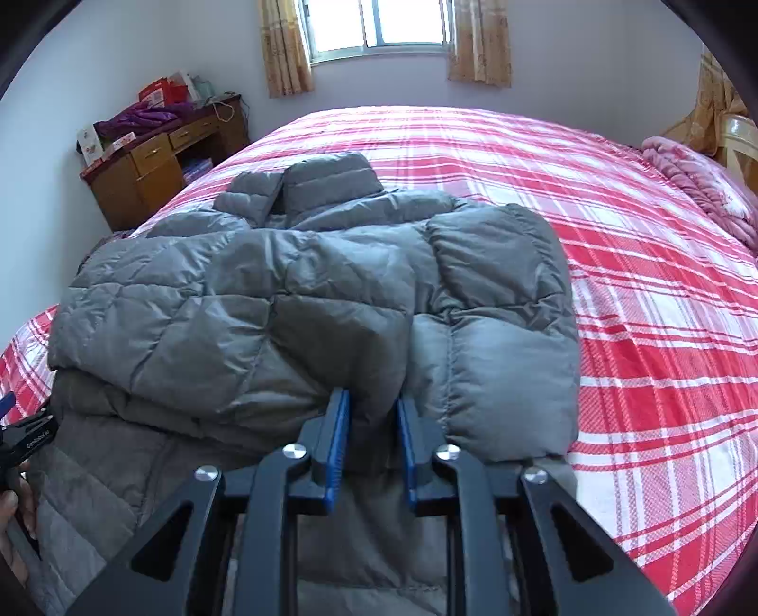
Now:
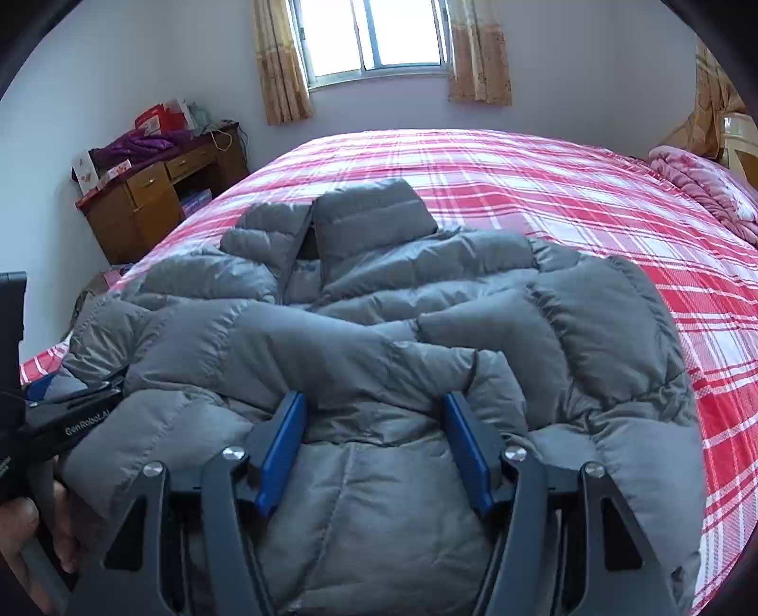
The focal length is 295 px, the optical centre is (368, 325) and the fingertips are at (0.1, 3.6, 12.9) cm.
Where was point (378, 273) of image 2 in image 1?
[321, 220]
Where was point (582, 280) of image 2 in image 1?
[468, 219]
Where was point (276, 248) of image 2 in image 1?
[254, 206]
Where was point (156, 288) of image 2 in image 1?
[157, 234]
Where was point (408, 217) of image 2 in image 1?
[356, 181]
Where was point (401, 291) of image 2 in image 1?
[335, 231]
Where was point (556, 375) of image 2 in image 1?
[428, 280]
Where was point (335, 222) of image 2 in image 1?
[298, 185]
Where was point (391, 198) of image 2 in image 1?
[345, 167]
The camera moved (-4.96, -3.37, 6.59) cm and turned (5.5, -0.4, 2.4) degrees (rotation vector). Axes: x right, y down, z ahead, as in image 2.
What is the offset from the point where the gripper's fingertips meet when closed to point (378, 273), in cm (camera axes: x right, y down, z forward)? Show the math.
Same point in image 1: (321, 220)
Lens distortion: too large to triangulate
Depth ~ 19.1 cm
Right of the camera = (x - centre x) * depth / focal length = (378 - 368) * 19.1 / 295 = 0.6 cm
Down from the camera = (y - centre y) * depth / focal length = (273 - 325) * 19.1 / 295 = -3.4 cm
Offset = (right, down, depth) - fingertips = (0.6, -3.4, 19.1) - (0.1, 3.6, 12.9) = (0.5, -7.0, 6.2) cm
If I closed now, would that point be between the fingertips? no
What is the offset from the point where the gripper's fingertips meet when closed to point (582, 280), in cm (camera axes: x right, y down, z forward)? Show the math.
Same point in image 1: (468, 219)
Lens distortion: too large to triangulate
Depth ~ 13.2 cm
Right of the camera ~ 12.0 cm
Down from the camera ~ -2.5 cm
Offset = (right, down, depth) - fingertips = (12.0, -2.5, 13.2) - (0.1, 3.6, 12.9) = (11.9, -6.1, 0.3) cm
If I closed now, would that point be between the fingertips? no
